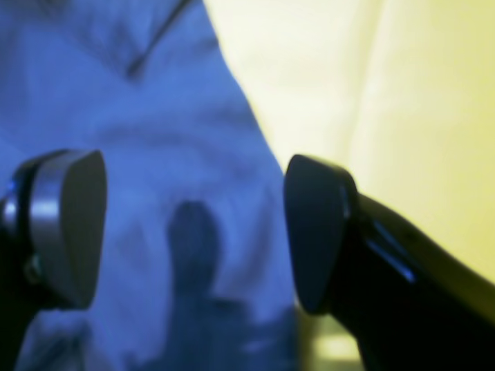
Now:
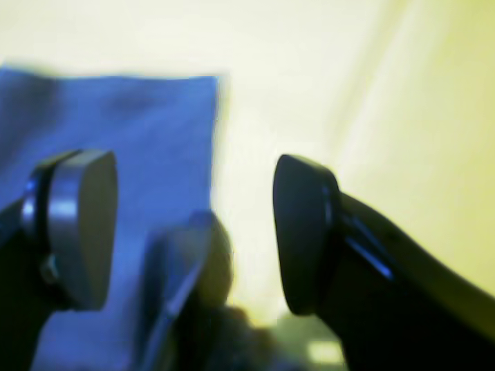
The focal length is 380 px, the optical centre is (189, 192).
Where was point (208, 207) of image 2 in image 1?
moved
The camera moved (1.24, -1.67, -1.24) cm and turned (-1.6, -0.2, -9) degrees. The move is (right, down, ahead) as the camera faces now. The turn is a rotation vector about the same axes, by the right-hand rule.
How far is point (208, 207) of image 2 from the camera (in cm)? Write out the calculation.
Match in image 1: it moved, so can't triangulate
Depth by eye ~ 21.5 cm
